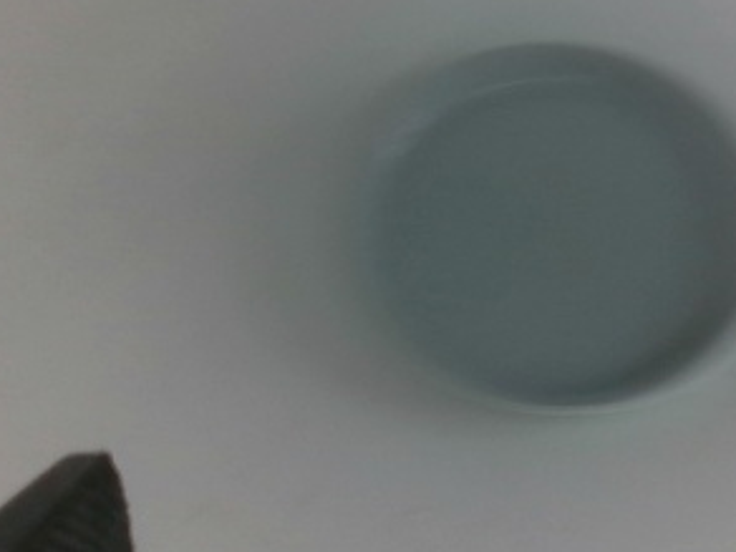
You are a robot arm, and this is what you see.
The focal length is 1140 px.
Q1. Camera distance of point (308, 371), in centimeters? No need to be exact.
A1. Point (308, 371) sits about 50 cm away.

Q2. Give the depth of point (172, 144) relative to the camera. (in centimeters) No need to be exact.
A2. Estimated at 58 cm.

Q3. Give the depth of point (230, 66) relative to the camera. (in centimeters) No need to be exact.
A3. 60 cm.

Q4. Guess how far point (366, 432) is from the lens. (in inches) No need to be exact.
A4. That's 19 in.

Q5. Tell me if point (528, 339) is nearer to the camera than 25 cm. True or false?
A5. False.

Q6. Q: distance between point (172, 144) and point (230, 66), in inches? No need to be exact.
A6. Around 2 in, point to point.

